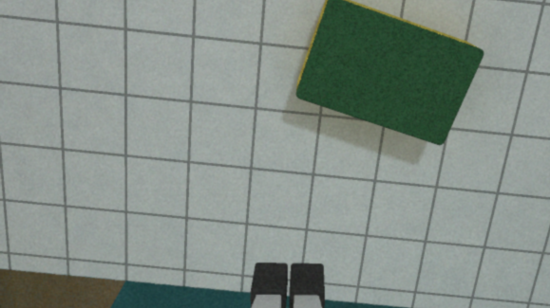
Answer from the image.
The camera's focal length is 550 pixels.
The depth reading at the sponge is 350 mm.
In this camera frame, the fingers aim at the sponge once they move up.
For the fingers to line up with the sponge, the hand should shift 56 mm right.
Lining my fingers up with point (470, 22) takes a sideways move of 117 mm right.
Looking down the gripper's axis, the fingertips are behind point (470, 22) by 236 mm.
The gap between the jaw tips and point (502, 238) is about 307 mm.
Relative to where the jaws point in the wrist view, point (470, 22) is 47 mm up.
